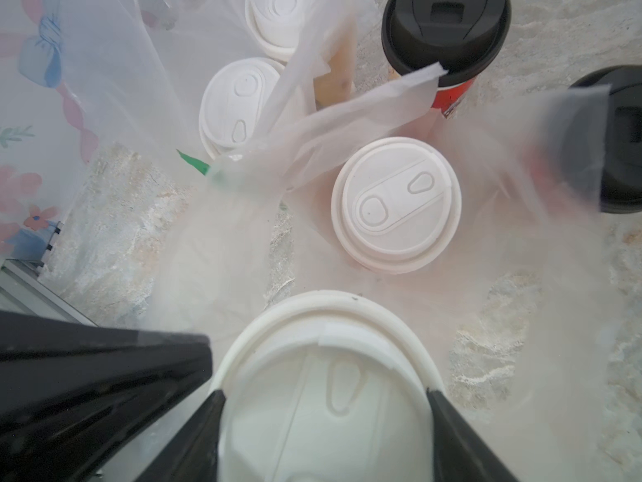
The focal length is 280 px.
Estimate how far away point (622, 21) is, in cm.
35.0
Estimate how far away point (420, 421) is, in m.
0.093
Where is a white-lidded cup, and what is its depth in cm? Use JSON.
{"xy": [326, 374], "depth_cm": 9.6}
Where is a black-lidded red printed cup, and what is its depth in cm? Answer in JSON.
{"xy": [453, 33], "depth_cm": 19.4}
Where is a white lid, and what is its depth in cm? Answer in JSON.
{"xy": [395, 198], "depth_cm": 19.6}
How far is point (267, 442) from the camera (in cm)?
9.2
